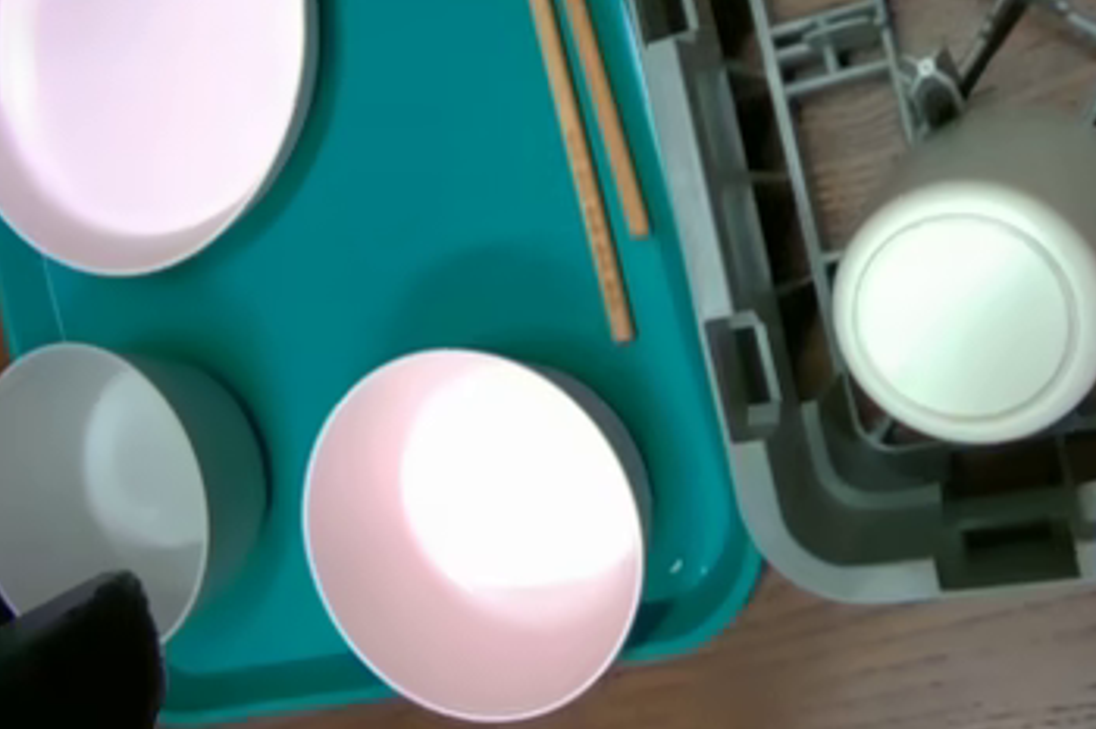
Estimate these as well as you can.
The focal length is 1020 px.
The actual distance between the thin wooden chopstick seen at (596, 220) and the teal tray seen at (408, 245) is close to 3 inches.
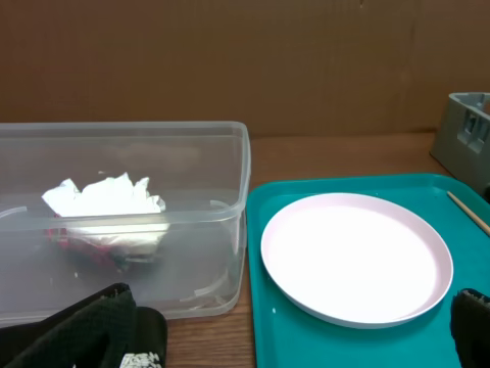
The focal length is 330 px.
The actual distance between the pale plate seen at (358, 261) and the white napkin seen at (108, 197) is close to 10 inches.
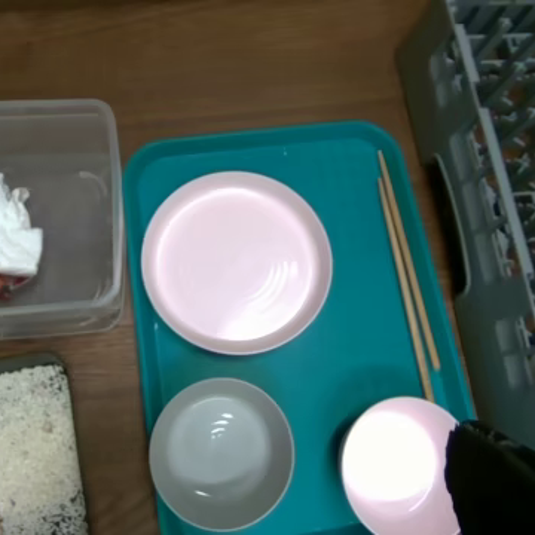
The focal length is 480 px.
The actual distance between the teal tray seen at (344, 369) and the pale plate seen at (235, 251) is close to 6 inches.
